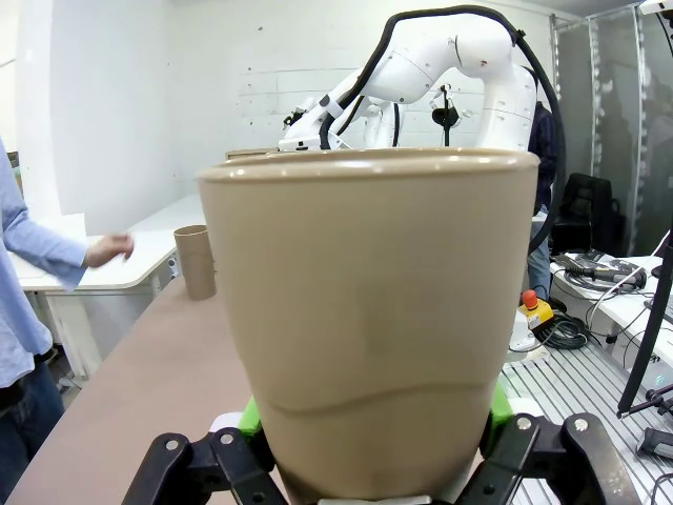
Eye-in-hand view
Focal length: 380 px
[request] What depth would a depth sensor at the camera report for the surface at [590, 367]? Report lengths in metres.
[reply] 0.7 metres
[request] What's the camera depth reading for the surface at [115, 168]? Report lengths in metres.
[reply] 2.1 metres
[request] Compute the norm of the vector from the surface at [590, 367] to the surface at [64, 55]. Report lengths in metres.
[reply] 2.5 metres
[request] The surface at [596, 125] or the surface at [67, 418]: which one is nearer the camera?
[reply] the surface at [67, 418]
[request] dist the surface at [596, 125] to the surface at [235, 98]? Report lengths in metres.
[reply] 3.3 metres
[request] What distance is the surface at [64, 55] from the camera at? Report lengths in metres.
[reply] 1.4 metres
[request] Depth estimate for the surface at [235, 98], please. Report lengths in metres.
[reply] 3.1 metres
